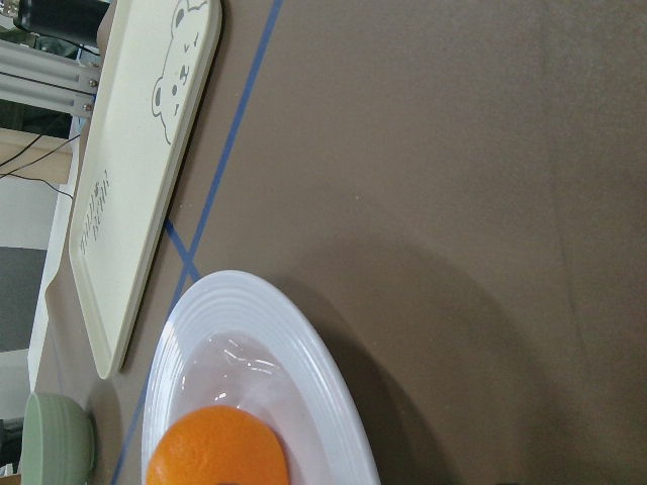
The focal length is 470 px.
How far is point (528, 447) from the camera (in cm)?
14.6
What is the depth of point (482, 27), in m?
0.17
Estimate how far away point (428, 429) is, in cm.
17.5
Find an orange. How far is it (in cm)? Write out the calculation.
Location: (218, 445)
Edge pixels: (158, 445), (280, 445)
Size in the image = 280 - 158 = 122 px
Physical size ≈ 5.8 cm
Distance from the camera = focal length * physical size / size in the image = 470 * 5.8 / 122 = 22.3 cm
